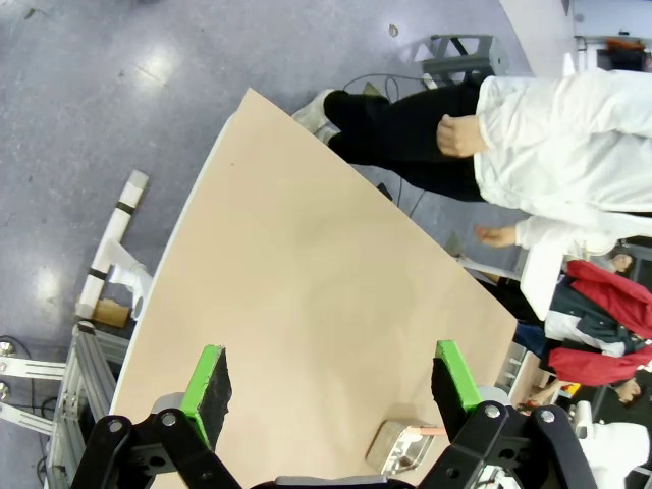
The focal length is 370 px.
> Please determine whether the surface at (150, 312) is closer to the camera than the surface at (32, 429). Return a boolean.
true
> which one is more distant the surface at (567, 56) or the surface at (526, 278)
surface at (567, 56)
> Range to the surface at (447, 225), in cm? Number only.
222.1
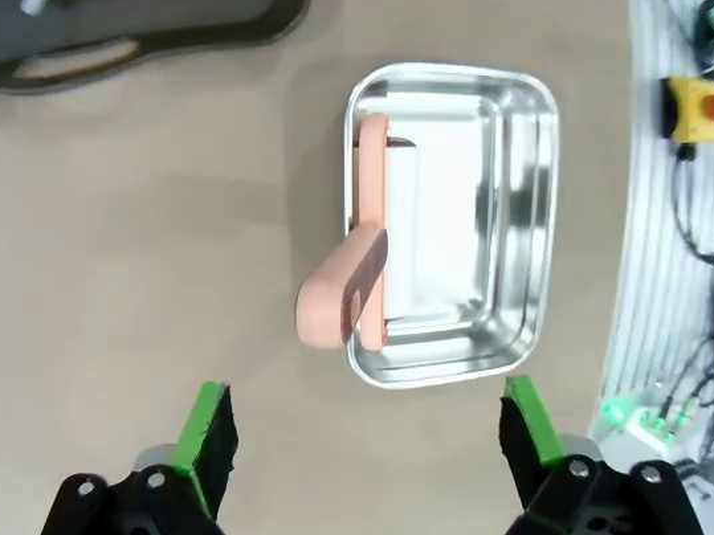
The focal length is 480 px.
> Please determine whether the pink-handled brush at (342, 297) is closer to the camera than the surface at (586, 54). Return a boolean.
true
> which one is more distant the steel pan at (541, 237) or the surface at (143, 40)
steel pan at (541, 237)
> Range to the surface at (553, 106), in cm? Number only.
25.5
